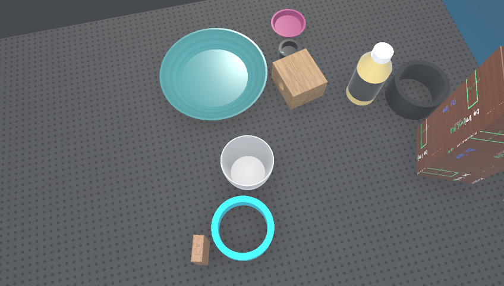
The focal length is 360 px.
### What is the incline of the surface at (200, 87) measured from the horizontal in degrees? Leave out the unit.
0

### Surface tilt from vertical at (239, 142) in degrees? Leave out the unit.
5

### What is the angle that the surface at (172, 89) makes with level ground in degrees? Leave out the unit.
29

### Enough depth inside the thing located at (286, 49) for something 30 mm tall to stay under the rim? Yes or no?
no

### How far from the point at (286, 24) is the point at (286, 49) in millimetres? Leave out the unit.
63

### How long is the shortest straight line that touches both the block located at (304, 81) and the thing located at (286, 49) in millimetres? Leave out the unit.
10

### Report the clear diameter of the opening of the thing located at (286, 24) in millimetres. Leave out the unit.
61

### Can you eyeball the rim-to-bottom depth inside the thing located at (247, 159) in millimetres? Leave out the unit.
61

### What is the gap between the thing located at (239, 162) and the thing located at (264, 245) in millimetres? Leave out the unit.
9

